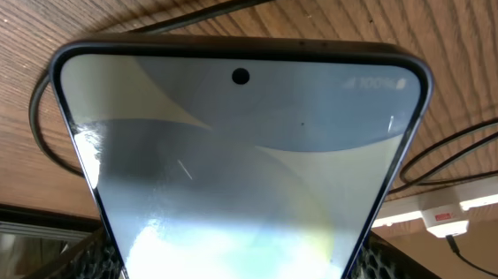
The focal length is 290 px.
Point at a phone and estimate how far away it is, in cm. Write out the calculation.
Position in the image: (241, 134)
Endpoints: (82, 166), (397, 166)
Apparent size = 397 − 82 = 315 px
Real size ≈ 7.7 cm
Distance from the camera = focal length × real size / apparent size = 290 × 7.7 / 315 = 7.1 cm
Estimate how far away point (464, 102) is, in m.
0.217
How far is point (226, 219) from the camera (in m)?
0.079
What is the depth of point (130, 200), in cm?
7.6
